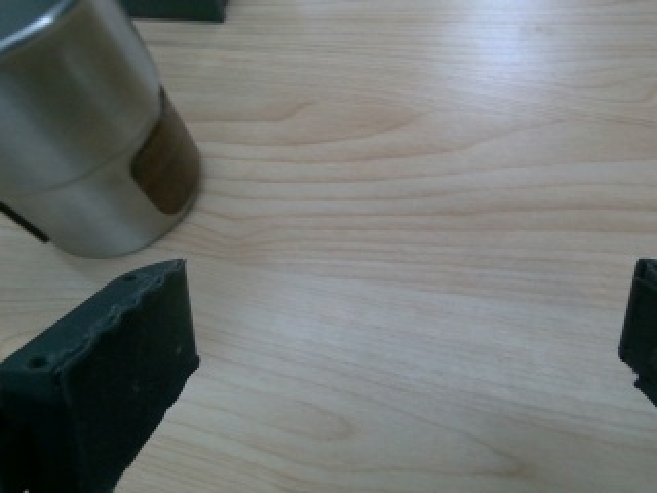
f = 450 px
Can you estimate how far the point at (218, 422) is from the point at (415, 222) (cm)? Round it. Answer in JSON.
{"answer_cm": 9}
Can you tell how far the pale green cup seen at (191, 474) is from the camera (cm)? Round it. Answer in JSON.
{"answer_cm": null}
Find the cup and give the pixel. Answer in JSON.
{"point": [58, 132]}
